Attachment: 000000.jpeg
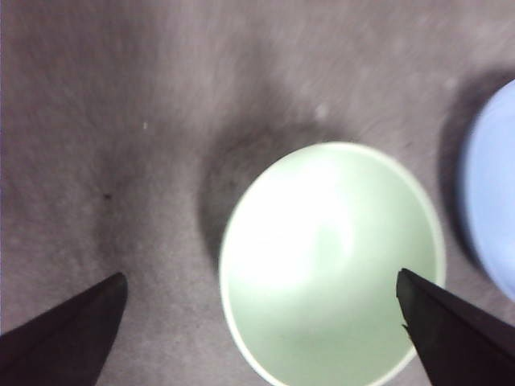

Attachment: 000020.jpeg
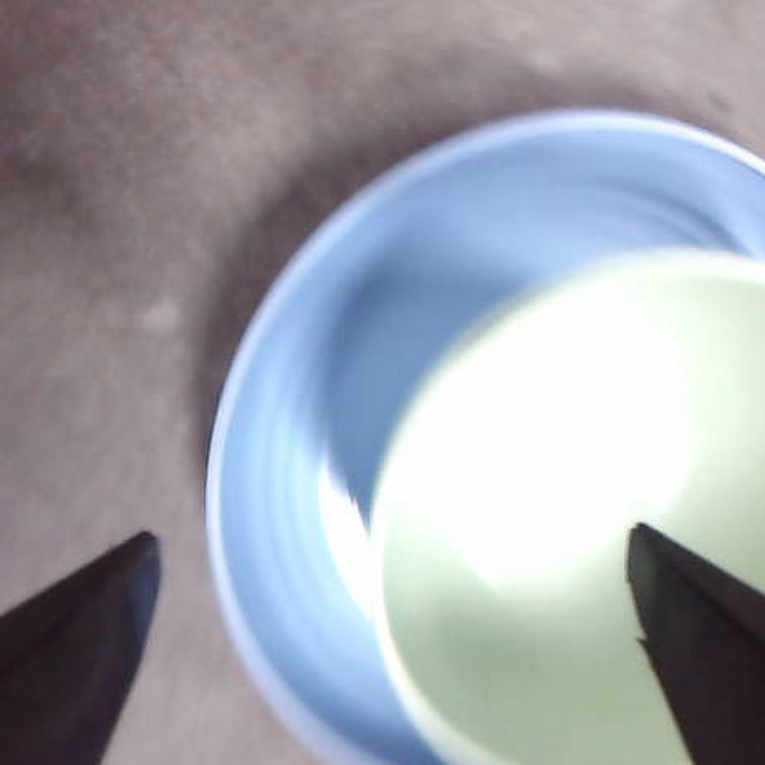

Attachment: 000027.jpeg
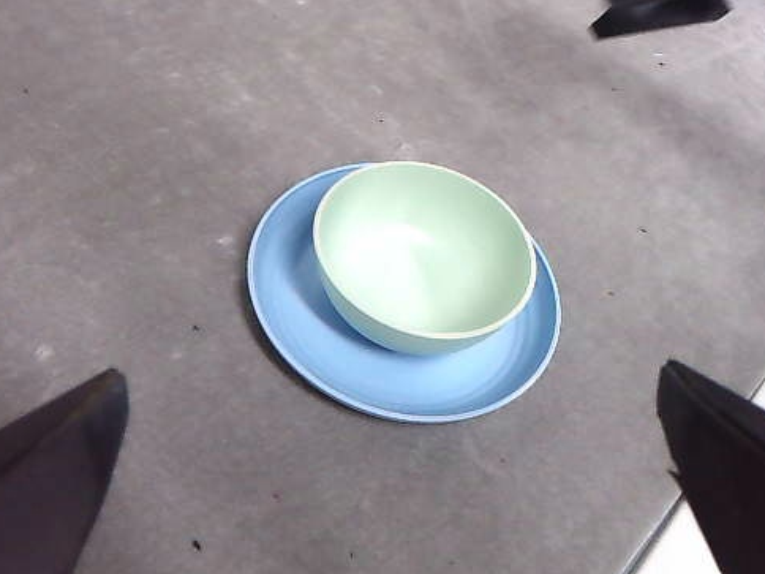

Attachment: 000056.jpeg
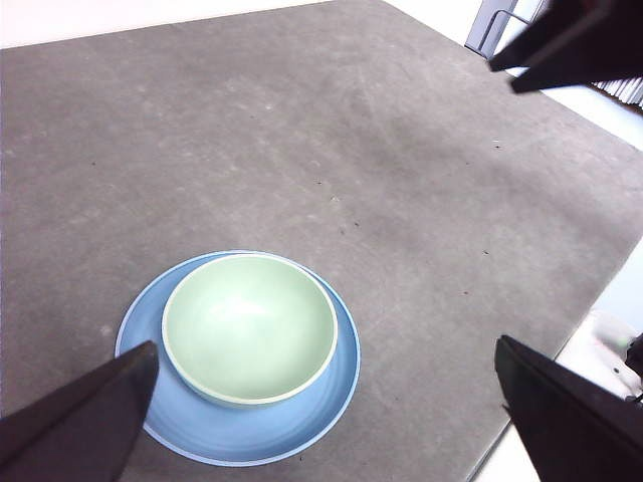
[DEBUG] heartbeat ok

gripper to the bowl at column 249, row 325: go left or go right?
left
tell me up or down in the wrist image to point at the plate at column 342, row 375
down
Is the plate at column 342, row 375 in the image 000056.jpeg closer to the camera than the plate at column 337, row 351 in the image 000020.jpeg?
no
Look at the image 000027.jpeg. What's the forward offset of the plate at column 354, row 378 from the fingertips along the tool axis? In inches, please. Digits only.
9.8
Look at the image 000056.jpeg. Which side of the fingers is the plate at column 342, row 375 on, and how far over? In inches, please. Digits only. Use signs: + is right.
0.4
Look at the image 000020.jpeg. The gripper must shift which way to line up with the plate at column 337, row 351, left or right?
left
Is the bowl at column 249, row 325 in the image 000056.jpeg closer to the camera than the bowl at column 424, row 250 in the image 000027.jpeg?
yes
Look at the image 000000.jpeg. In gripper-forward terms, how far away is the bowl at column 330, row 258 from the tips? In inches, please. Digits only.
4.5
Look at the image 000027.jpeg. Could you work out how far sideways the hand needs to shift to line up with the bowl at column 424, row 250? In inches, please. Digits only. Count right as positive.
0.7
